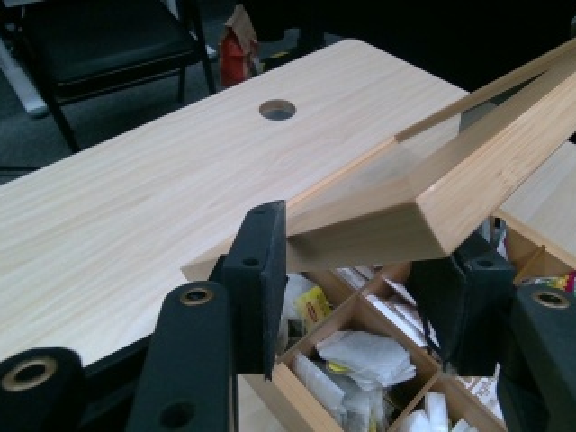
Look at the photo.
Operator: Is the camera closer to the surface at [132, 42] than to the lid at [440, 193]?
Robot: No.
Operator: For the log: distance between the surface at [17, 303] and the lid at [440, 193], in m? A rough figure will do. Leave out the unit.
Robot: 0.38
Operator: Distance from the surface at [224, 63] to the surface at [132, 42], in m? A rough figure will do. Leave out the unit.
Robot: 0.58
